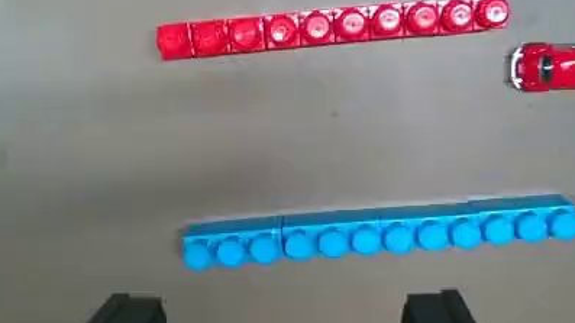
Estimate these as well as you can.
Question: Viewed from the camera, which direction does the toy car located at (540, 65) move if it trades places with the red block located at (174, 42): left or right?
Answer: left

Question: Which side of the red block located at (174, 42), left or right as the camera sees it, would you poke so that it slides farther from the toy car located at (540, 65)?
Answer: right

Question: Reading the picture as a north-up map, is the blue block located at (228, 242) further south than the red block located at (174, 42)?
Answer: yes

